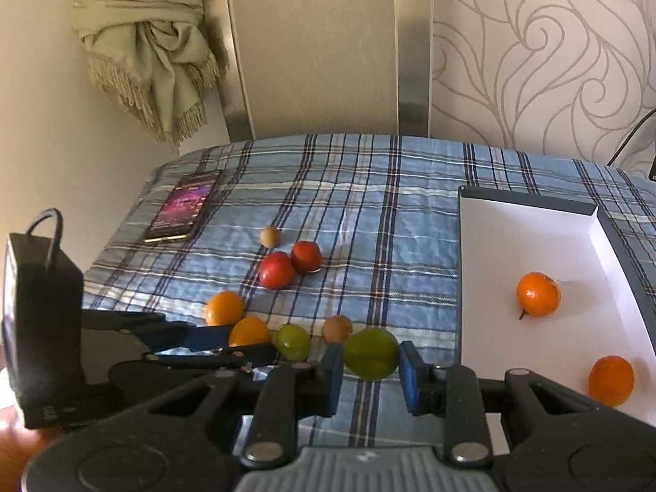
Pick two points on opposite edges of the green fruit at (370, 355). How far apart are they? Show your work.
Physical span: about 2.2 cm
Edges: (370, 328), (370, 380)
Apparent span = 380 - 328 = 52 px
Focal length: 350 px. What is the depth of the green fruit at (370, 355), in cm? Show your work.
Distance = focal length * physical span / apparent span = 350 * 2.2 / 52 = 14.8 cm
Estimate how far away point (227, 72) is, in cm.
53.5
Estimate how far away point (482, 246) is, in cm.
34.3
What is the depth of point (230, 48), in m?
0.502
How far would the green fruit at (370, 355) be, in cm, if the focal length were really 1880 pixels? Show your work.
Distance = focal length * physical span / apparent span = 1880 * 2.2 / 52 = 79.5 cm
